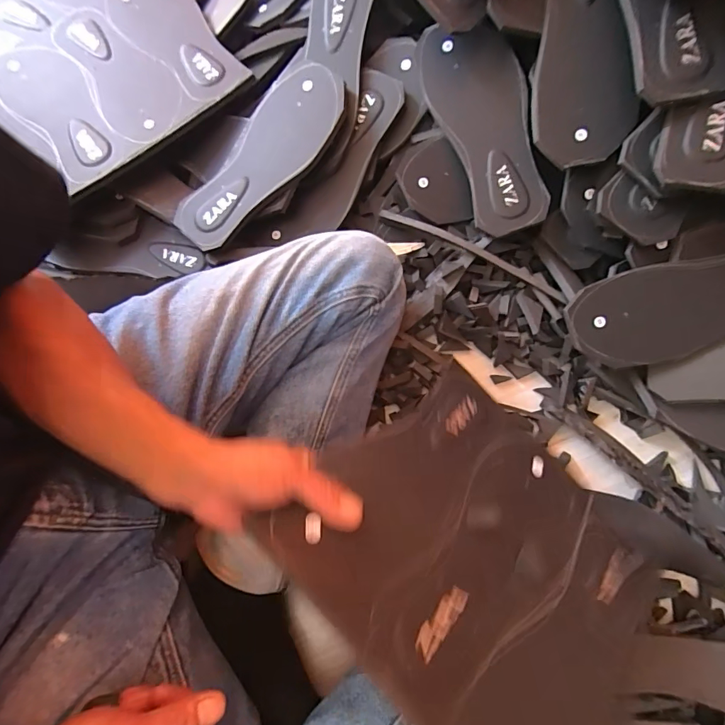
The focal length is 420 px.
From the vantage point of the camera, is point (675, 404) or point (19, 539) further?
point (675, 404)

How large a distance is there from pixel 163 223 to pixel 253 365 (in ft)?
0.89

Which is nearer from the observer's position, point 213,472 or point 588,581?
point 213,472

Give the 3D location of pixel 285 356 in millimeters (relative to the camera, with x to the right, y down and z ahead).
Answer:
(-72, -6, 398)

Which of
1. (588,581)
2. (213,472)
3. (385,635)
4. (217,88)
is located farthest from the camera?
(217,88)

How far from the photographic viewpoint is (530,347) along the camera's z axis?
49.8 centimetres

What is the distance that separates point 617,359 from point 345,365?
289 mm

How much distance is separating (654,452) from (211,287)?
51.9 cm

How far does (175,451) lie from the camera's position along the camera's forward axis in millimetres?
294

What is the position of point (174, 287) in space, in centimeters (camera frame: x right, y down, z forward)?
(-18.5, -7.4, 41.7)

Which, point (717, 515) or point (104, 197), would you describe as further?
point (104, 197)

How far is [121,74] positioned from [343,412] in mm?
513

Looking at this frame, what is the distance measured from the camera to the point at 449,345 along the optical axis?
20.61 inches

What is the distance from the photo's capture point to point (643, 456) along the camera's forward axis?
48.9 centimetres

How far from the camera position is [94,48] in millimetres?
547

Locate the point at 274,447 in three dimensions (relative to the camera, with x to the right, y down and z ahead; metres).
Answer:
(-0.064, 0.062, 0.307)

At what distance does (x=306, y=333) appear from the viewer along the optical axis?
0.39 metres

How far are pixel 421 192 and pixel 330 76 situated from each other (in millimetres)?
169

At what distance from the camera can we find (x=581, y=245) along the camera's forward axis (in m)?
0.49

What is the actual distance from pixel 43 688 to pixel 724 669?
0.56m

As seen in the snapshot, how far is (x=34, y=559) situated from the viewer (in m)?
0.31

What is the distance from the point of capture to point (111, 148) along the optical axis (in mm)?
500

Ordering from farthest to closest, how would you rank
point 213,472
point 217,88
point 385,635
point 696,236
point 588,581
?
point 217,88
point 696,236
point 588,581
point 213,472
point 385,635
